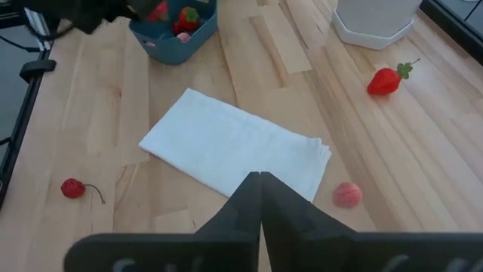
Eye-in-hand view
In the actual world, the small red toy strawberry near (189,21) is how far from the pinkish ball near (348,193)? A rough figure will do. The straight-line distance between the small red toy strawberry near (189,21) and the pinkish ball near (348,193) is 15 in.
